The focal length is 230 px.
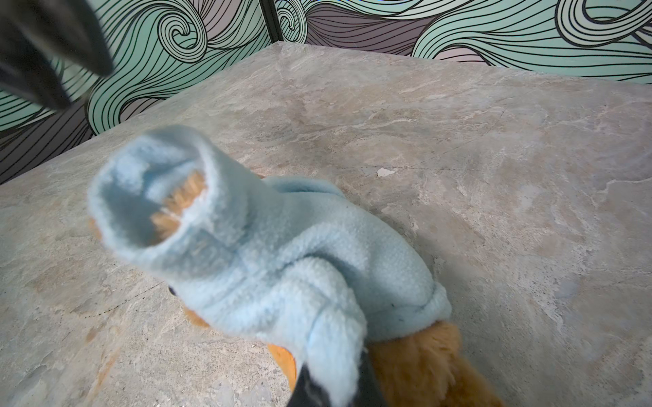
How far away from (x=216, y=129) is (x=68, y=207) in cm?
23.1

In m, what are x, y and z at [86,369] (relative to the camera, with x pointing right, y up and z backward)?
(-0.205, -0.131, -0.189)

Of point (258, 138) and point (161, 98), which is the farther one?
point (161, 98)

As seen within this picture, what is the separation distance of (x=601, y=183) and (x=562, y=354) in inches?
6.91

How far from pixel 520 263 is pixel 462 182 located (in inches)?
3.60

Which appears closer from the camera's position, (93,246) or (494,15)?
(93,246)

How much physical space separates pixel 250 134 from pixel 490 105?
36.9 centimetres

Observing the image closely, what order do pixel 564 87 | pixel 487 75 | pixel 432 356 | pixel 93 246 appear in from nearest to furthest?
1. pixel 432 356
2. pixel 93 246
3. pixel 564 87
4. pixel 487 75

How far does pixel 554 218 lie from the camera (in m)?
0.21

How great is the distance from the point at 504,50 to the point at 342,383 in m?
0.55

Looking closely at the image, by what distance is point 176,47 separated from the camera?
1.825ft

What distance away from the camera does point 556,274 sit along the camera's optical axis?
180 mm

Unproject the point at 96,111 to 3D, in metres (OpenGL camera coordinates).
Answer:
(-0.513, 0.178, -0.491)

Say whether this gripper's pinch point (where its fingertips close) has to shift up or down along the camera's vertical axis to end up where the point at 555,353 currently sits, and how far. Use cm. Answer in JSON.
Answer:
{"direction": "down", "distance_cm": 4.4}

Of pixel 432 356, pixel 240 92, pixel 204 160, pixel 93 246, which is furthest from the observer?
pixel 240 92

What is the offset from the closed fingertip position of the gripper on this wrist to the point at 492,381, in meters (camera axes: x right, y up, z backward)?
(0.101, -0.058, -0.052)

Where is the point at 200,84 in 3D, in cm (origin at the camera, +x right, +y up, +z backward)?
(-33.3, 26.6, -56.4)

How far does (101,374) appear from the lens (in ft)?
0.60

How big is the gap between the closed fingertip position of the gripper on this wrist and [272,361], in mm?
110

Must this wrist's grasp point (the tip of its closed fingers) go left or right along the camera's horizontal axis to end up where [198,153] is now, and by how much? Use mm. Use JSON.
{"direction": "left", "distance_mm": 37}

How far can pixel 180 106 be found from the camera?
502 mm

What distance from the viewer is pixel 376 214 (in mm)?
241

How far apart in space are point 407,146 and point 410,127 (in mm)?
43

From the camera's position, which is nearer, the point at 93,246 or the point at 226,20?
the point at 93,246

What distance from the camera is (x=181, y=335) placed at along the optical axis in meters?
0.19

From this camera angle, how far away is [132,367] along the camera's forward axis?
0.18m

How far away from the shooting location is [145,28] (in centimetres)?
50.4
